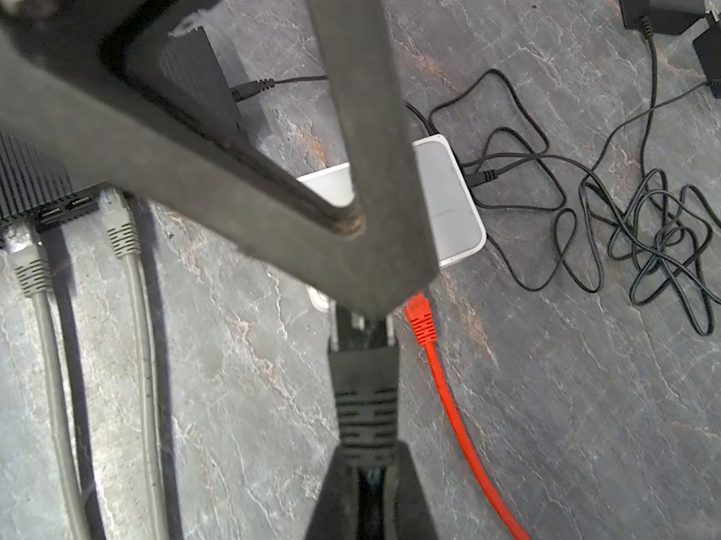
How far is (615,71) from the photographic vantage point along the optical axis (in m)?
0.31

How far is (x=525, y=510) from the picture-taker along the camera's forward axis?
9.66 inches

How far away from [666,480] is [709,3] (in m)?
0.35

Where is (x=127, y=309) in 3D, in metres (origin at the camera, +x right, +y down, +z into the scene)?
(-0.121, 0.018, 0.232)

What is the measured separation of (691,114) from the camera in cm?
31.2

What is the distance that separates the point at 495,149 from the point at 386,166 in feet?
0.81

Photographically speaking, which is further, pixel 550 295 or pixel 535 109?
pixel 535 109

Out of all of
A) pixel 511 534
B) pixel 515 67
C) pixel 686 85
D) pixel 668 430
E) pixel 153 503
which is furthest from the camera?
pixel 686 85

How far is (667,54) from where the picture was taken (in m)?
0.32

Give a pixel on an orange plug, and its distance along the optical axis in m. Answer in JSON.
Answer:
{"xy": [421, 316], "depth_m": 0.240}

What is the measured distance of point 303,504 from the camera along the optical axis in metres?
0.23

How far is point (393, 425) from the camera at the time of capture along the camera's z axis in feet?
0.27

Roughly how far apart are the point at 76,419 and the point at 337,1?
0.781 feet

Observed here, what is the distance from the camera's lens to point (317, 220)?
0.06 meters

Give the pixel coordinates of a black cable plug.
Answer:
[365, 384]

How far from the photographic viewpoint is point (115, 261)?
0.774 feet

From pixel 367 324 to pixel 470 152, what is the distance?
0.23m

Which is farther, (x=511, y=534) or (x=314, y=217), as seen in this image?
(x=511, y=534)

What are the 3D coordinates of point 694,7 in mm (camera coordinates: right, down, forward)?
(247, -182, 299)
